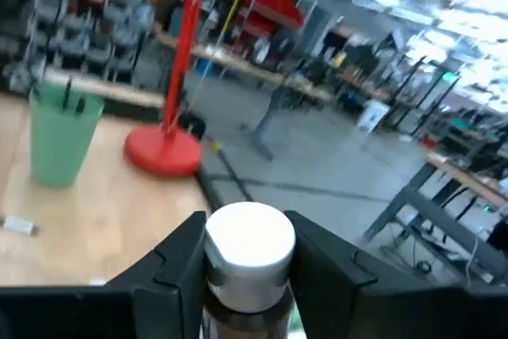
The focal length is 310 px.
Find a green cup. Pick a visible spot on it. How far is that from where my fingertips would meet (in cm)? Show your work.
Where the fingertips would meet: at (242, 224), depth ≈ 10.9 cm
Green cup: at (63, 127), depth ≈ 37.7 cm
Ahead = object depth - fingertip depth = 37.7 - 10.9 = 26.8 cm
Right of the fingertips ≈ -19.4 cm
Down from the fingertips ≈ -7.4 cm
Distance = sqrt(ahead^2 + right^2 + down^2) = sqrt(26.8^2 + (-19.4)^2 + (-7.4)^2) = 33.9 cm
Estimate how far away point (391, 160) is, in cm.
444.1
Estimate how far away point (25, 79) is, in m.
0.581
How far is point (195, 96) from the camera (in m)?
3.683
